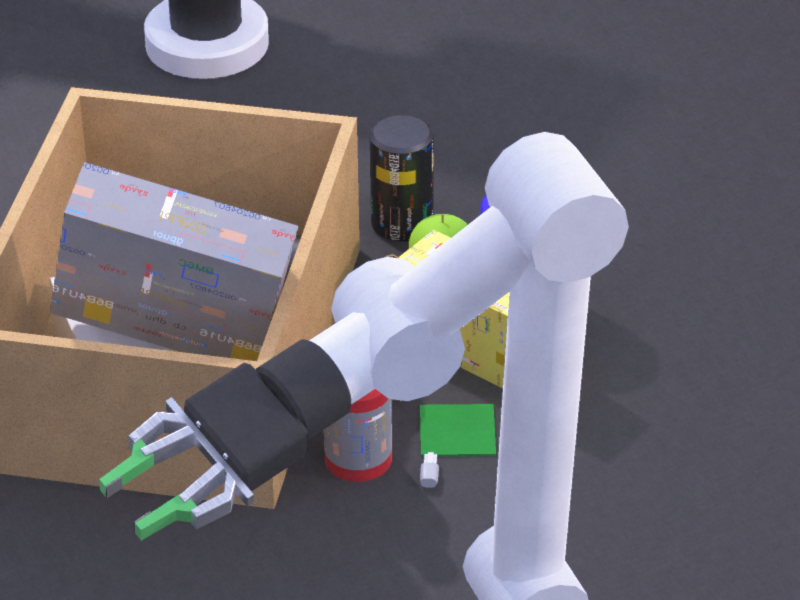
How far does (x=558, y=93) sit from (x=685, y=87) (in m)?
0.145

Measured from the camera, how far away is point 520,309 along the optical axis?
6.628ft

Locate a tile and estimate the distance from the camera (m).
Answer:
(457, 430), 2.597 m

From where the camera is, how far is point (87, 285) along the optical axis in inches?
99.00

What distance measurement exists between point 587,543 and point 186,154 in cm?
61.7

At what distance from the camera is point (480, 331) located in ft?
8.610

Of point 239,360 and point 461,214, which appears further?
point 461,214

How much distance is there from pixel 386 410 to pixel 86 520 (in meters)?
0.299

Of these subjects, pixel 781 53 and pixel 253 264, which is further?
pixel 781 53

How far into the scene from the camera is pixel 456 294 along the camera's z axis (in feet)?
6.627

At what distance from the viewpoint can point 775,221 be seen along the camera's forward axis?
2854 millimetres

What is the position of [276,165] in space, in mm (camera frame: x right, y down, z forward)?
(-127, -138, 2757)

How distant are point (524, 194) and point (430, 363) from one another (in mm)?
182

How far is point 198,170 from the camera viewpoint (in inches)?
109.46

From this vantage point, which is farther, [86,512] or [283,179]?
[283,179]

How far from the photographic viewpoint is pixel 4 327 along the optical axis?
2.584m

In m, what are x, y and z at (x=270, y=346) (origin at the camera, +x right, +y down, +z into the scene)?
(-0.118, 0.042, 2.438)

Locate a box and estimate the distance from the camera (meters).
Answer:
(169, 266), 2.465 meters

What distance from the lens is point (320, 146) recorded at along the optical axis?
8.958 feet
